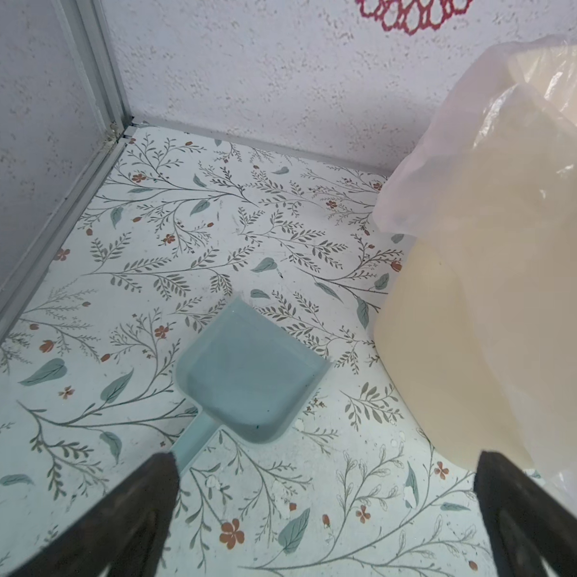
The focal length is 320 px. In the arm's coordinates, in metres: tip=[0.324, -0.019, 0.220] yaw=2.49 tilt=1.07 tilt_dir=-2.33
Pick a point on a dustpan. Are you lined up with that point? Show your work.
Dustpan: at (250, 380)
Spot straight below the gripper: (275, 504)
Offset right in the picture ≈ -0.032 m
Offset up in the picture ≈ 0.095 m
Picture right, in the arm's axes = (cos(yaw), sin(yaw)) = (cos(2.49), sin(2.49)) = (-0.795, 0.606)
Picture up, in the arm's axes = (-sin(yaw), cos(yaw)) = (-0.606, -0.795)
Move = offset right · picture right + offset up · picture up = -0.032 · (-0.795, 0.606) + 0.095 · (-0.606, -0.795) = (-0.032, -0.095) m
Target = tip + move = (0.324, -0.019) + (-0.032, -0.095) = (0.292, -0.114) m
Distance to move = √((-0.032)² + (-0.095)²) = 0.100 m
Lined up (within 0.02 m)? 0.100 ≥ 0.02, so no
